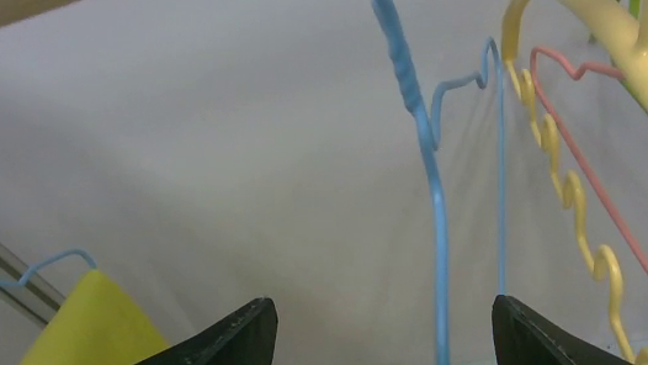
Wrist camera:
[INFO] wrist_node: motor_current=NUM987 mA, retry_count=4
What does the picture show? Blue, yellow and pink wire-like shapes, possibly hangers, hang in front of a pale grey surface, with a yellow-green object at lower left and two dark gripper fingers at the bottom.
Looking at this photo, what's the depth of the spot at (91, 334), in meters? 0.362 m or so.
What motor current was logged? The logged motor current was NUM987 mA.
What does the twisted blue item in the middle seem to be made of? Plastic or plastic-coated wire
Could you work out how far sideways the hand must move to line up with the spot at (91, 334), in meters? Roughly 0.220 m to the left for the spot at (91, 334).
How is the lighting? Dim and soft, with faint shadows
